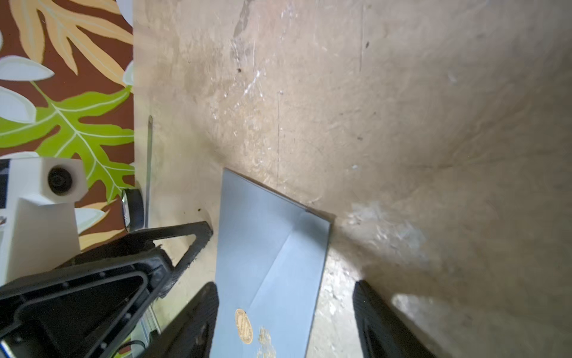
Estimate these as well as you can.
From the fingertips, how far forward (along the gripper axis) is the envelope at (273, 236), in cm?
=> 4.2 cm
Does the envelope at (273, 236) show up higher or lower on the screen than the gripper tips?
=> higher
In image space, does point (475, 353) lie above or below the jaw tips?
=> below
